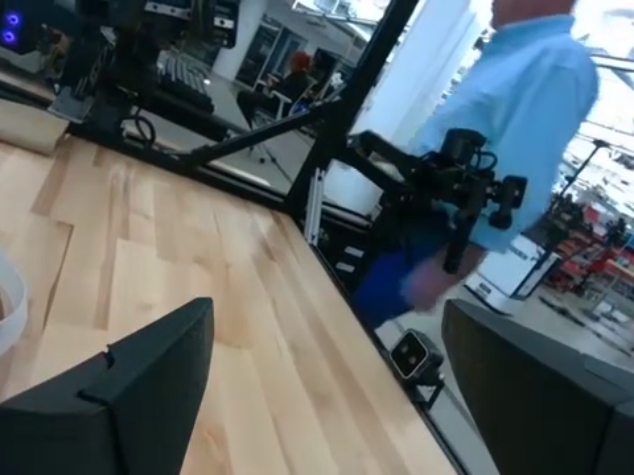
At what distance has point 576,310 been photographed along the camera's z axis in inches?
133.89

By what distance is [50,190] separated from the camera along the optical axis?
413 millimetres

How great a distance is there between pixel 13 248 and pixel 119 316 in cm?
10.1

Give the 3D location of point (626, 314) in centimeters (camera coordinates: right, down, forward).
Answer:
(229.3, 57.4, 328.3)

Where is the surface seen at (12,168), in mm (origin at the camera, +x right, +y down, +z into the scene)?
(-310, -71, 414)

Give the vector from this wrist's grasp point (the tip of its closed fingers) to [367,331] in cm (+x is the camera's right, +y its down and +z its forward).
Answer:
(5.3, 8.7, 37.8)

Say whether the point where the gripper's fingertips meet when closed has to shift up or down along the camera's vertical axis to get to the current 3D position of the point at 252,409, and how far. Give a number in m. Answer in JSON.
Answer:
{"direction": "down", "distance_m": 0.105}

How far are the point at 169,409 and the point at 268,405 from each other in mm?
261

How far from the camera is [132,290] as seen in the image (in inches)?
13.62

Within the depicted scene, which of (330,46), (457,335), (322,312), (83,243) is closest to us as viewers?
(457,335)

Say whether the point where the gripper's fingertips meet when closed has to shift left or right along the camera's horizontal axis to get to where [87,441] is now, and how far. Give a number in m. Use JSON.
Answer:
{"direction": "left", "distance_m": 0.031}

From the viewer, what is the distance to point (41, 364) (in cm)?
24.8

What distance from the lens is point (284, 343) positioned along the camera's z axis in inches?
15.36

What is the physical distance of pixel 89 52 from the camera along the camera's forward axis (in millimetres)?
578

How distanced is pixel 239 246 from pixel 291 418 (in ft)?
0.792

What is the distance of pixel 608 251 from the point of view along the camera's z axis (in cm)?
335.2

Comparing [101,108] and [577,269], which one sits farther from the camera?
[577,269]

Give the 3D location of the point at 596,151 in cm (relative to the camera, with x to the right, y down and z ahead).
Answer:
(219.6, -68.2, 348.0)

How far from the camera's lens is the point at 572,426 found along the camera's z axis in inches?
2.63

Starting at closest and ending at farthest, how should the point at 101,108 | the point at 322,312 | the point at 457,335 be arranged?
1. the point at 457,335
2. the point at 322,312
3. the point at 101,108

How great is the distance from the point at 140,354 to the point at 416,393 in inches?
15.90

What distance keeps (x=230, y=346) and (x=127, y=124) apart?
400 millimetres

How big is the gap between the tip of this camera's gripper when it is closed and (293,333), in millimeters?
312

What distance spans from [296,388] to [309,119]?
0.467m

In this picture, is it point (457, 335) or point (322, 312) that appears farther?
point (322, 312)

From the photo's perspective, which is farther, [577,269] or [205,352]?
[577,269]

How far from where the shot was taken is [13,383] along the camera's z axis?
0.229 m
